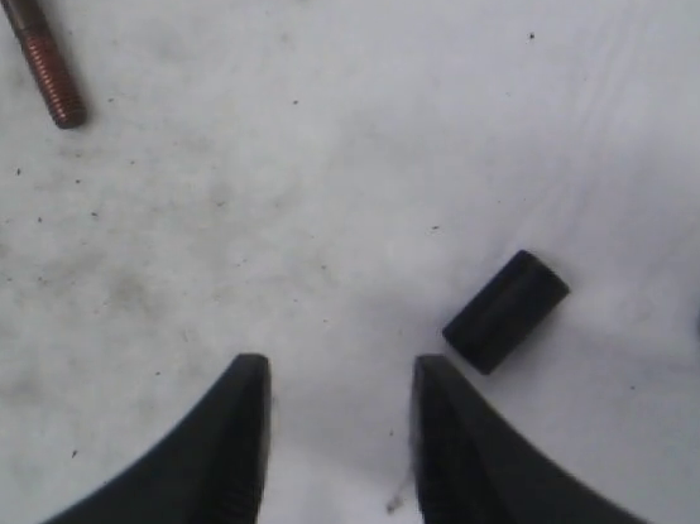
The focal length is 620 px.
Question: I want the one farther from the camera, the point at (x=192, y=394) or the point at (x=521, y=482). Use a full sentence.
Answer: Of the two, the point at (x=192, y=394) and the point at (x=521, y=482), the farther is the point at (x=192, y=394).

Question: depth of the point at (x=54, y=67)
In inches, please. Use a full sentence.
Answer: The point at (x=54, y=67) sits 7 in from the camera.

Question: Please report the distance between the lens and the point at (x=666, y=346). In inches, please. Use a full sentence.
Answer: The depth of the point at (x=666, y=346) is 7 in.

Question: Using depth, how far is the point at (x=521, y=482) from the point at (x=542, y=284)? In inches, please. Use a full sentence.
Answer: The straight-line distance between the point at (x=521, y=482) and the point at (x=542, y=284) is 4 in.

